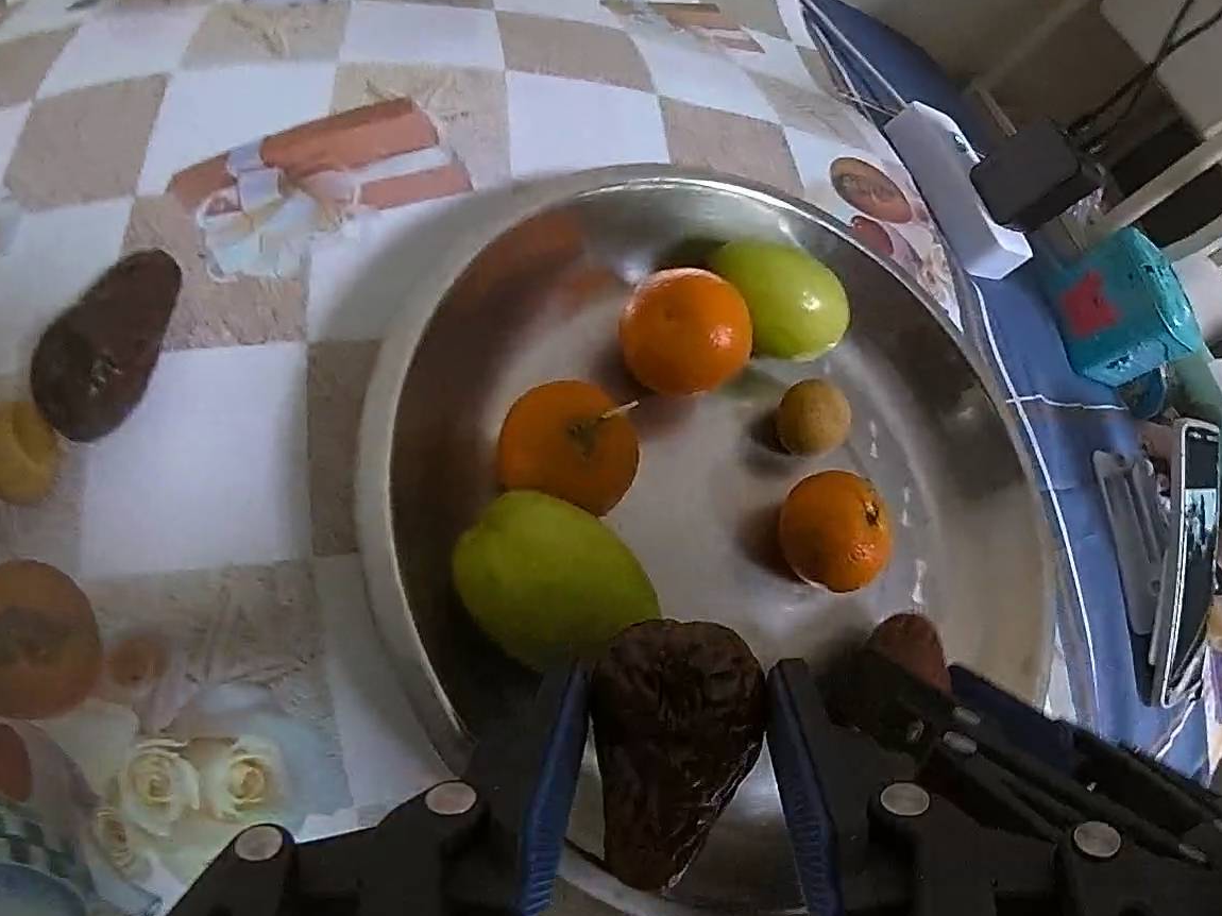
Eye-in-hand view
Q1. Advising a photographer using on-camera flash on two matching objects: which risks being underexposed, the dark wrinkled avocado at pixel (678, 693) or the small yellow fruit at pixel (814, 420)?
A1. the small yellow fruit

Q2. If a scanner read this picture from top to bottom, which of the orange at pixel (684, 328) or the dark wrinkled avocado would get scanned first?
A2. the orange

